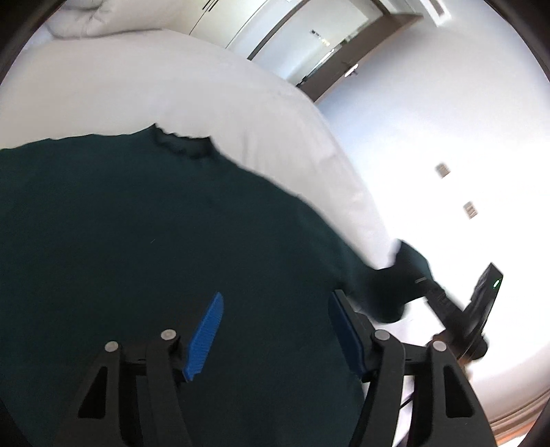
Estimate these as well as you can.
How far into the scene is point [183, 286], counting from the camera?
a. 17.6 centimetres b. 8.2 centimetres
a. 17.6 centimetres

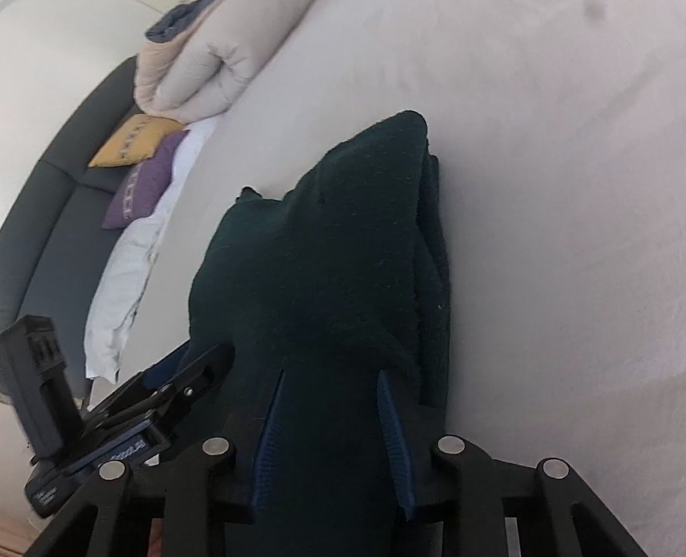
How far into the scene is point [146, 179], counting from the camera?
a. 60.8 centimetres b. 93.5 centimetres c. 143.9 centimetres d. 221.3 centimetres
b. 93.5 centimetres

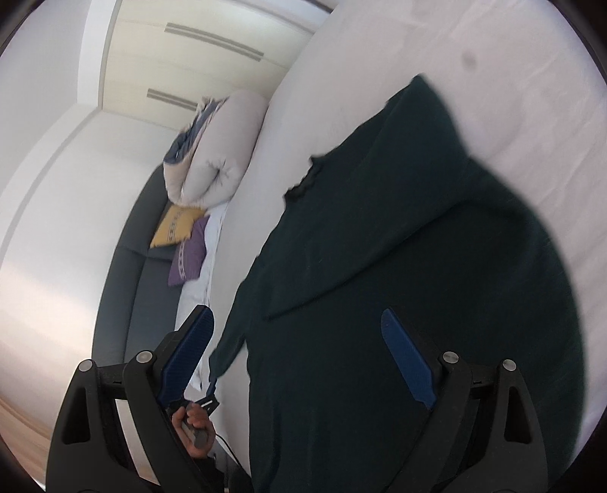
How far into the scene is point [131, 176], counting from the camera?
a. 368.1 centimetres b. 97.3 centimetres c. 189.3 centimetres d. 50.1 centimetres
c. 189.3 centimetres

